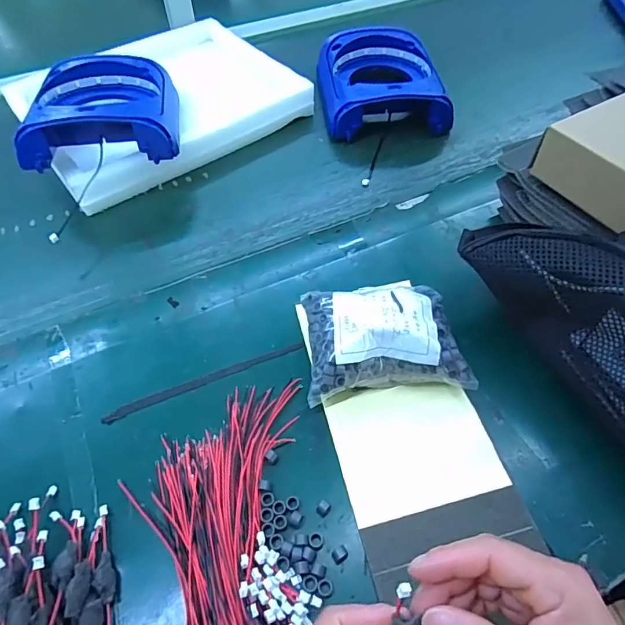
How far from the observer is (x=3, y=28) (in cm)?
103.8

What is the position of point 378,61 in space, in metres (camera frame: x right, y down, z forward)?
(0.098, -0.374, 0.667)

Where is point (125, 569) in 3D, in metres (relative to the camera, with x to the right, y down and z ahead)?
(-0.130, 0.179, 0.312)

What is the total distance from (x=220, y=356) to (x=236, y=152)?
326 mm

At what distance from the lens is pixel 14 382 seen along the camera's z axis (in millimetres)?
406

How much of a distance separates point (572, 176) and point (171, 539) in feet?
1.493

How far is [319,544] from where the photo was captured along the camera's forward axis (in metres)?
0.318

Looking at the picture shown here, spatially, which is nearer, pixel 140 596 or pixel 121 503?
pixel 140 596

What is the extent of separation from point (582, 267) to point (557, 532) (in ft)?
0.629

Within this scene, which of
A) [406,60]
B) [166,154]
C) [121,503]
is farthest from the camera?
[406,60]

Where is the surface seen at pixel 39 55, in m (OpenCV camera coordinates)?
(-0.672, -0.633, 1.101)

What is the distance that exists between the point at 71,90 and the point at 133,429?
448 mm

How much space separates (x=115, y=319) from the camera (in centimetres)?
44.1

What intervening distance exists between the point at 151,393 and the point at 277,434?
0.398 feet

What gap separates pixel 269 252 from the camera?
49.2 cm

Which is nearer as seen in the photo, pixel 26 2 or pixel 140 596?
pixel 140 596

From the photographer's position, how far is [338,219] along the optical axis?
524 millimetres

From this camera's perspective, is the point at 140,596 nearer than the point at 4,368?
Yes

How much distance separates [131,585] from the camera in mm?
306

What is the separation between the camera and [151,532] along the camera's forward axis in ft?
1.070

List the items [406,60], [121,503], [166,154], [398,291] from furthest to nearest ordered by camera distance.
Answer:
[406,60]
[166,154]
[398,291]
[121,503]

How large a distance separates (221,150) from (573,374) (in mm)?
478

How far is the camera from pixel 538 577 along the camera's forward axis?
214 millimetres
